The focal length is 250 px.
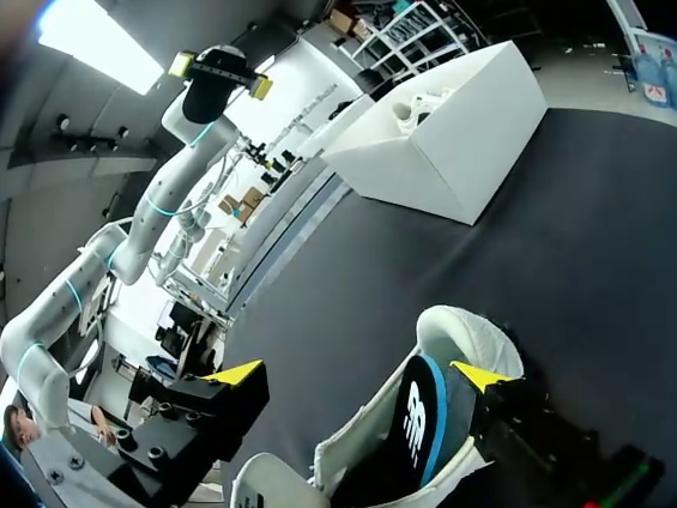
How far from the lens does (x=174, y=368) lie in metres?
2.226

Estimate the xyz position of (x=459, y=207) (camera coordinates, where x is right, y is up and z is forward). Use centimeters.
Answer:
(14.2, 5.7, 27.2)

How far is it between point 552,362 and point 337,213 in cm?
60.2

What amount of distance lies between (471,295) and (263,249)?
108.3 cm

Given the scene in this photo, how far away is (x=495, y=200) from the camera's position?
0.273m

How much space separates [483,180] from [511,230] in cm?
7.5

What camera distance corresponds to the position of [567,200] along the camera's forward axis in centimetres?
18.4

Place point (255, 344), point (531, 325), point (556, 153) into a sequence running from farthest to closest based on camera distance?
1. point (255, 344)
2. point (556, 153)
3. point (531, 325)

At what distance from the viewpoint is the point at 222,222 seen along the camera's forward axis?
397.7 centimetres

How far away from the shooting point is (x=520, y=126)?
0.850ft

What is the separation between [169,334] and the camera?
3642 millimetres

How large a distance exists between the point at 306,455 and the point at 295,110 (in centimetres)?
457.4

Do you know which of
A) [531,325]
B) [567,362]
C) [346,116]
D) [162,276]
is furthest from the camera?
[162,276]

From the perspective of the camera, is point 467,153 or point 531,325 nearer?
point 531,325

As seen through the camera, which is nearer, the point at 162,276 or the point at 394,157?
the point at 394,157

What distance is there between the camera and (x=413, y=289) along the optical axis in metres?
0.297

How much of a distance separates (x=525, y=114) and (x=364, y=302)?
0.383m

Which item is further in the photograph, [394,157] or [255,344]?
[255,344]

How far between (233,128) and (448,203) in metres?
0.441

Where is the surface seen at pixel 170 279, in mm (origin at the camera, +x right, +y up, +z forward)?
(-1328, -172, 1662)

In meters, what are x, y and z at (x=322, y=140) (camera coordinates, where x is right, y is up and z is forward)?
(-0.100, 0.668, 1.380)

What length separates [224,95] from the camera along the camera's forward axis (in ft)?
0.911

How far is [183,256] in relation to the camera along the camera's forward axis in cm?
155.9
